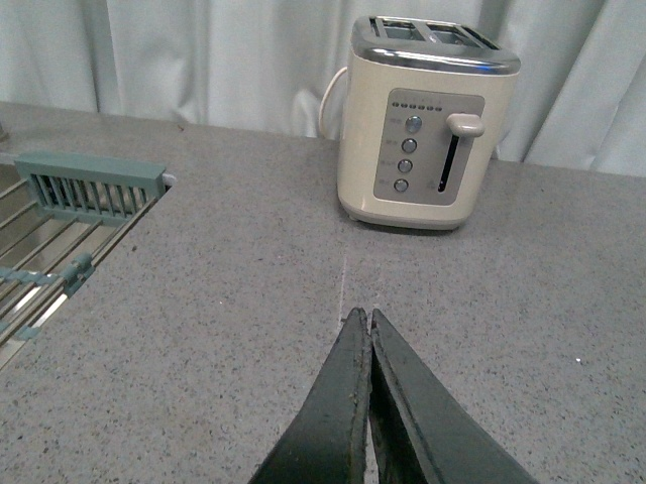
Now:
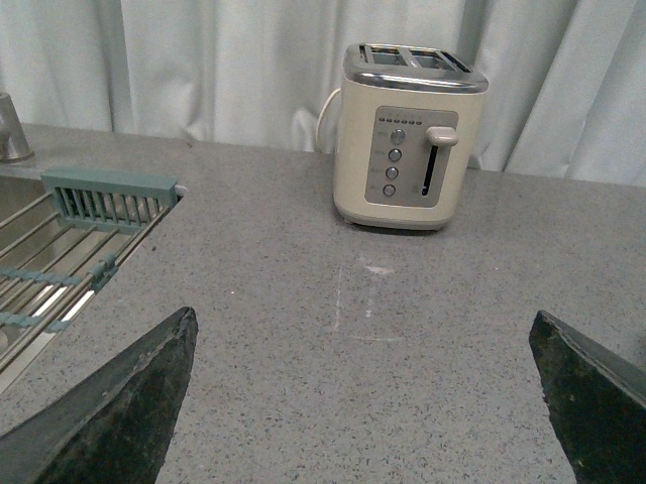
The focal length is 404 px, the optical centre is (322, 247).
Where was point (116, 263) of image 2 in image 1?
[93, 264]
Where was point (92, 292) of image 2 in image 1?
[65, 297]
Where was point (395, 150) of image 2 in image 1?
[409, 140]
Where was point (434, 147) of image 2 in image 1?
[454, 137]
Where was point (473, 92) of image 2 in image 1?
[503, 73]
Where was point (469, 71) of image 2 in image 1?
[497, 48]
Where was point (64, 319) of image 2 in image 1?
[34, 325]
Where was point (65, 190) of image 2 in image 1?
[41, 177]
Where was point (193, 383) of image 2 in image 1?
[170, 418]
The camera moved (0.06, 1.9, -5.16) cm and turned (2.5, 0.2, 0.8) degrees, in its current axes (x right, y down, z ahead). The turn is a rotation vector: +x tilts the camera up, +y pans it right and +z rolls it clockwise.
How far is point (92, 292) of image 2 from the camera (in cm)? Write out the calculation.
Same point in image 1: (65, 297)
Lens distortion: small
With the camera's turn undone = (65, 297) rotated by (-2.5, -0.2, -0.8) degrees = (62, 319)
Shift in x = 62 − 92 = -30 px
Pixels from centre = 62 − 322 = -260 px
Depth = (focal length × move right − pixels from centre × move ahead) ÷ shift = (404 × 0.06 − (-260) × (-5.16)) ÷ (-30) = (24.24 − 1341.6) ÷ (-30) = -1317.36 ÷ (-30) = 43.9 cm
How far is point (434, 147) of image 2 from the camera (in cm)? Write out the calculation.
Same point in image 1: (454, 137)
Lens distortion: small
With the camera's turn undone = (454, 137) rotated by (-2.5, -0.2, -0.8) degrees = (450, 154)
Shift in x = 450 − 434 = 16 px
Pixels from centre = 450 − 322 = 128 px
Depth = (focal length × move right − pixels from centre × move ahead) ÷ shift = (404 × 0.06 − 128 × (-5.16)) ÷ 16 = (24.24 − (-660.48)) ÷ 16 = 684.72 ÷ 16 = 42.8 cm
